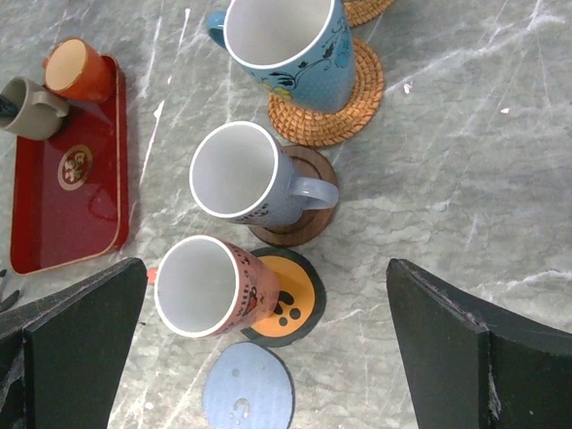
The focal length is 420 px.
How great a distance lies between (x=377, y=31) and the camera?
371 mm

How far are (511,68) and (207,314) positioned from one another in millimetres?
294

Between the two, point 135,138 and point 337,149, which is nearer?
point 337,149

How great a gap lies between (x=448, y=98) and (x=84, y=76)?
1.187 feet

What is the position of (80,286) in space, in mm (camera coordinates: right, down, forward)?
(-55, 19, 111)

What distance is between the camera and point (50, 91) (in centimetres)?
48.2

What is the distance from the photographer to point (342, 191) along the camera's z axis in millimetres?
351

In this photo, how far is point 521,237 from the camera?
0.956 feet

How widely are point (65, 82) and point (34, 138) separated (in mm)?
109

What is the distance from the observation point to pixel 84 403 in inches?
4.11

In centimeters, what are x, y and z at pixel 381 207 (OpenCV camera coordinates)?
(7.5, -0.6, 33.6)

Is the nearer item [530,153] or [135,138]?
[530,153]

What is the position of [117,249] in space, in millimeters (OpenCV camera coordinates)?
(-174, 37, 433)

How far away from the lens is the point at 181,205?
0.417 m

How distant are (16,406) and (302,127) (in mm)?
323

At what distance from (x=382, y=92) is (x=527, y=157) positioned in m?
0.122

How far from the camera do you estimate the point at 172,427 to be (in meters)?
0.367

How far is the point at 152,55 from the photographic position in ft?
1.577

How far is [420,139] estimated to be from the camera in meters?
0.335

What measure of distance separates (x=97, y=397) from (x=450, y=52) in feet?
1.128

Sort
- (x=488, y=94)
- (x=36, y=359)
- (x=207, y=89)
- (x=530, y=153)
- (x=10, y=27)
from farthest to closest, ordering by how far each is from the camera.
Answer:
(x=10, y=27), (x=207, y=89), (x=488, y=94), (x=530, y=153), (x=36, y=359)

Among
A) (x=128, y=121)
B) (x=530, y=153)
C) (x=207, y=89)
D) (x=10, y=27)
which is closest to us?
(x=530, y=153)

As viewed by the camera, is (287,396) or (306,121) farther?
(306,121)
